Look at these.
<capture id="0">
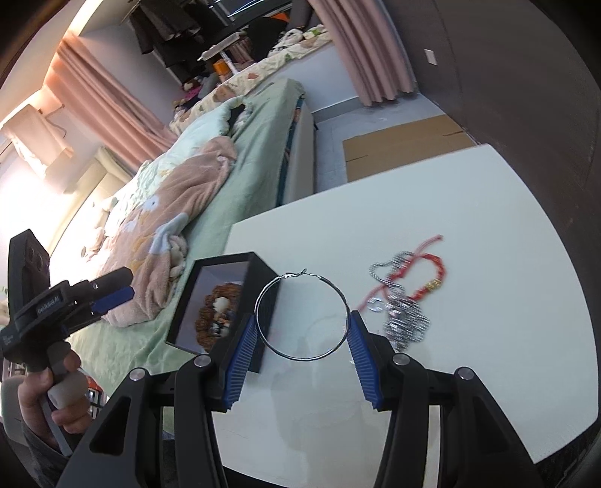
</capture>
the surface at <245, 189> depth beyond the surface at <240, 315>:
29.9 cm
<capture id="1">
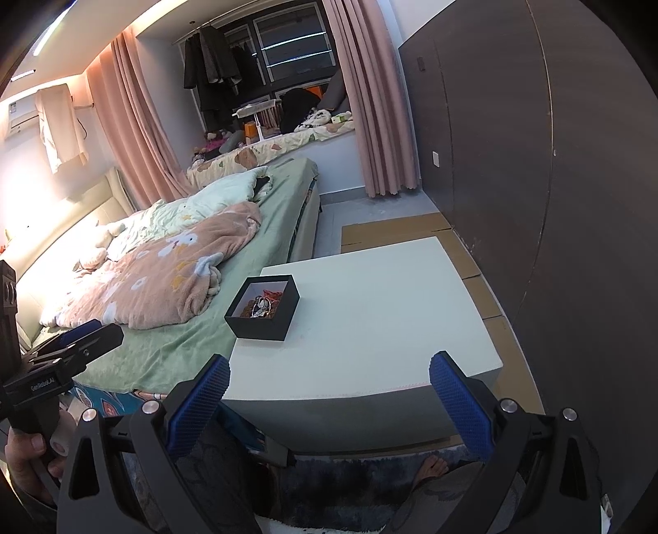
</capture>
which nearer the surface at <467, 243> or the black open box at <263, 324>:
the black open box at <263, 324>
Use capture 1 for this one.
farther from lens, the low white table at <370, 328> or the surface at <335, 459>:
the surface at <335, 459>
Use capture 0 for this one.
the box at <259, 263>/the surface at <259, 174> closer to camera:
the box at <259, 263>
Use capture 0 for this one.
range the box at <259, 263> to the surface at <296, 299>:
5.7 cm
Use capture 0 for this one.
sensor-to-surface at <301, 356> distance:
21.0 cm
